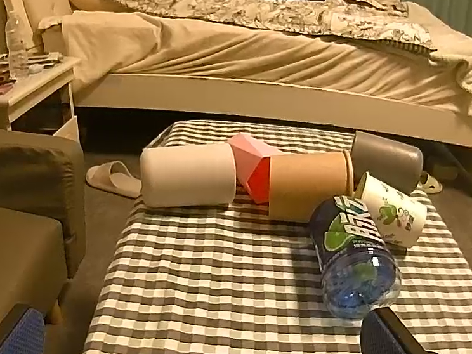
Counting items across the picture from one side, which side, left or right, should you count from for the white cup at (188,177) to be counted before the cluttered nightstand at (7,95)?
Right.
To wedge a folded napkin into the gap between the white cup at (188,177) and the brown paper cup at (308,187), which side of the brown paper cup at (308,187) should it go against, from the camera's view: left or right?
Left.
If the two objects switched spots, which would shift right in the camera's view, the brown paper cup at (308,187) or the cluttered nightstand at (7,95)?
The cluttered nightstand.
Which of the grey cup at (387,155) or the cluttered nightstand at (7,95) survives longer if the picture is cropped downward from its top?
The grey cup.
